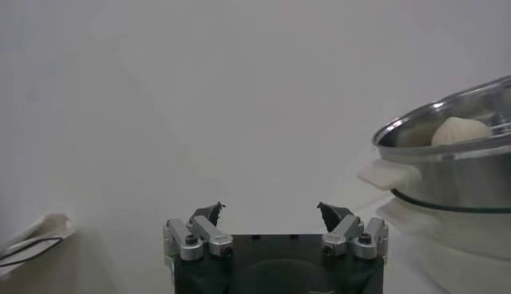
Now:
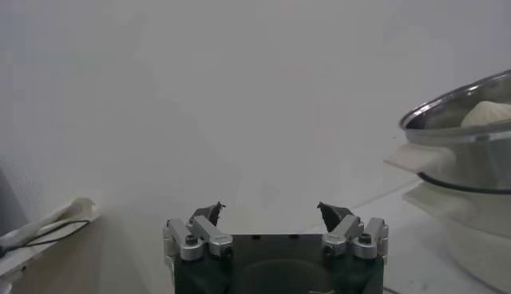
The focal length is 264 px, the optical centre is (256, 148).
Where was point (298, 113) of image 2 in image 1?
[278, 125]
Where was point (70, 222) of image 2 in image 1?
[42, 240]
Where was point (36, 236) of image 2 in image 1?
[4, 255]
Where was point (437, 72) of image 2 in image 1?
[412, 85]
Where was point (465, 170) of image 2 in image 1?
[432, 188]
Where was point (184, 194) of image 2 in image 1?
[164, 208]
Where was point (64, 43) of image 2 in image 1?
[37, 55]
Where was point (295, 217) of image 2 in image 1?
[277, 230]
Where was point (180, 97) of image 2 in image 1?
[158, 110]
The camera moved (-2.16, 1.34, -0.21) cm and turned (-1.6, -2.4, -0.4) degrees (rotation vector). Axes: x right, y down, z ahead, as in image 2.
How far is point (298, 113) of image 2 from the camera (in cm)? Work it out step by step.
Same point in image 1: (278, 125)
Lens distortion: small
Without the rotation = (278, 125) rotated by (1.6, 2.4, 0.4) degrees = (289, 118)
Parallax in x = 289 − 298 = -9 px, too small to triangulate
Depth ≈ 63.1 cm
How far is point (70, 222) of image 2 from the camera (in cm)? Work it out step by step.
Same point in image 1: (42, 240)
Lens distortion: small
Without the rotation = (42, 240) rotated by (1.6, 2.4, 0.4) degrees = (61, 228)
Parallax in x = 61 − 70 = -9 px, too small to triangulate
Depth ≈ 60.0 cm
